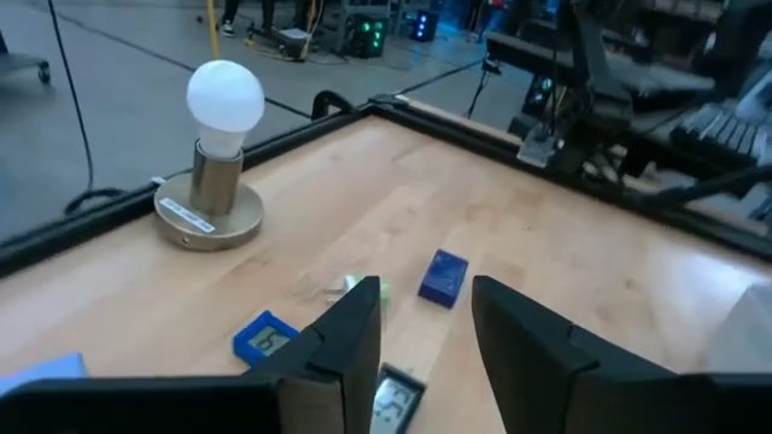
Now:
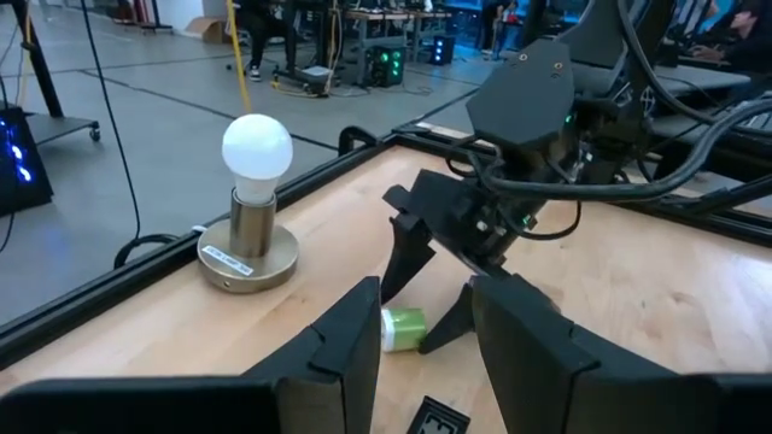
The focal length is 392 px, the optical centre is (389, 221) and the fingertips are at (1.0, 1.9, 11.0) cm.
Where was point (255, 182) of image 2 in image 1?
[221, 134]
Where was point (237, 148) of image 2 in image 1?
[204, 94]
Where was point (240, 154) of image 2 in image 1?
[207, 102]
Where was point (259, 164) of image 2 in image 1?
[228, 115]
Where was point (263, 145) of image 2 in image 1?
[234, 93]
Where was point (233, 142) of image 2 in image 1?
[200, 87]
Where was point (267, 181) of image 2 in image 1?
[234, 134]
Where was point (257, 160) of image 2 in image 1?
[226, 110]
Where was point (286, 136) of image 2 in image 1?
[259, 88]
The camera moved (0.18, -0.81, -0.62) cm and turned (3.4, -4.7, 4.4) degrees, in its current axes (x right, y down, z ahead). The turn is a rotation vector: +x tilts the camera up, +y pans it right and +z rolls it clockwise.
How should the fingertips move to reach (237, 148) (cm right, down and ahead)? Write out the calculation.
Match in image 1: (204, 94)
Lens distortion: small
With the camera's turn undone = (204, 94) rotated by (-3.4, 4.7, -4.4) degrees = (237, 136)
Disparity in y = 136 - 148 = -12 px
Pixels from centre = 136 - 221 = -85 px
Depth = (focal length × move down - pixels from centre × move ahead) / disparity = (392 × (-0.81) - (-85) × (-0.62)) / (-12) = (-317.52 - 52.7) / (-12) = -370.22 / (-12) = 30.9 cm
Right of the camera = (x - centre x) × depth / focal length = (237 - 389) × 30.9 / 392 = -12.0 cm
Down from the camera = (y - centre y) × depth / focal length = (148 - 221) × 30.9 / 392 = -5.8 cm
Offset = (right, down, depth) - fingertips = (-12.0, -5.8, 30.9) - (1.0, 1.9, 11.0) = (-13.0, -7.7, 19.9) cm
Between the fingers? no
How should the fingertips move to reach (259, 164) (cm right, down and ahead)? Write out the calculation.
Match in image 1: (228, 115)
Lens distortion: small
With the camera's turn undone = (228, 115) rotated by (-3.4, 4.7, -4.4) degrees = (260, 153)
Disparity in y = 153 - 164 = -11 px
Pixels from centre = 153 - 221 = -68 px
Depth = (focal length × move down - pixels from centre × move ahead) / disparity = (392 × (-0.81) - (-68) × (-0.62)) / (-11) = (-317.52 - 42.16) / (-11) = -359.68 / (-11) = 32.7 cm
Right of the camera = (x - centre x) × depth / focal length = (259 - 389) × 32.7 / 392 = -10.8 cm
Down from the camera = (y - centre y) × depth / focal length = (164 - 221) × 32.7 / 392 = -4.8 cm
Offset = (right, down, depth) - fingertips = (-10.8, -4.8, 32.7) - (1.0, 1.9, 11.0) = (-11.8, -6.7, 21.7) cm
Between the fingers? no
